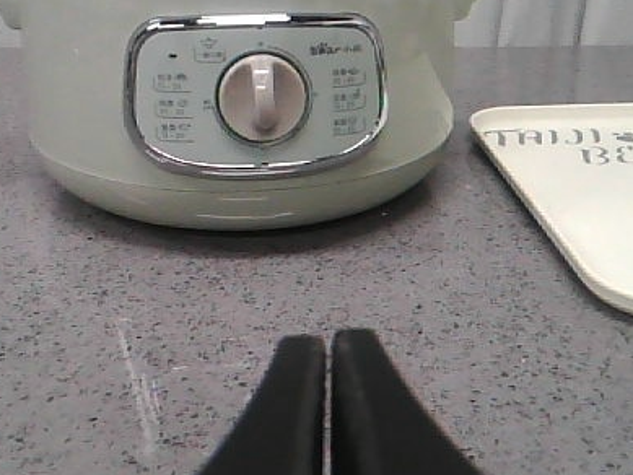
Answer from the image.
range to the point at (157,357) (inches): 12.8
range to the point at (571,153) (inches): 20.3
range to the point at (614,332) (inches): 13.4
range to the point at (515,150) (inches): 20.5
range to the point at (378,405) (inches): 3.7
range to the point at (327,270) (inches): 15.2
